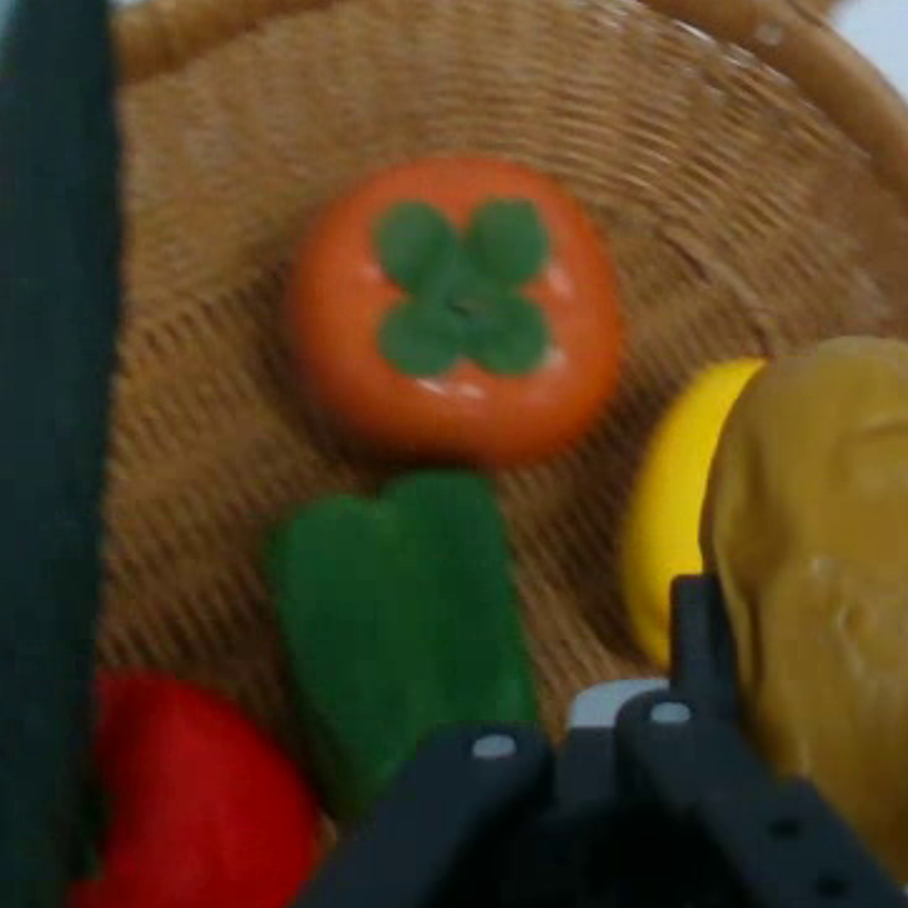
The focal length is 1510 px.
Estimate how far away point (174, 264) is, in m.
0.445
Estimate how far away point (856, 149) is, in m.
0.447
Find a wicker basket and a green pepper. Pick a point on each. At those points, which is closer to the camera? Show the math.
Wicker basket: at (771, 196), depth ≈ 46.4 cm
Green pepper: at (392, 585), depth ≈ 36.8 cm
Compare the depths: 36.8 < 46.4
Closer to the camera: green pepper
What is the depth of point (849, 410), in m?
0.177
